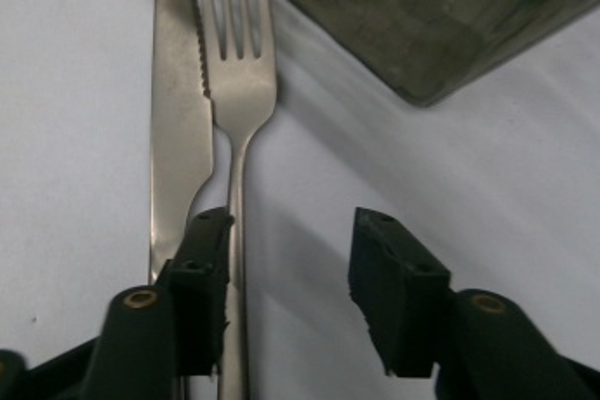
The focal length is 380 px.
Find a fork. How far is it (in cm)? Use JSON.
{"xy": [242, 73], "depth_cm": 12.5}
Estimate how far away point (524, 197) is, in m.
0.129
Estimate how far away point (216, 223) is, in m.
0.090
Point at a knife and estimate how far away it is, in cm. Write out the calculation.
Position in the image: (181, 103)
Edge pixels: (151, 141), (210, 142)
Apparent span = sqrt((210 - 151)**2 + (142 - 141)**2) = 59 px
Actual span ~ 2.0 cm
Depth = focal length * actual span / apparent span = 380 * 2.0 / 59 = 12.9 cm
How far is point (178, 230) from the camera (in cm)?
12.4
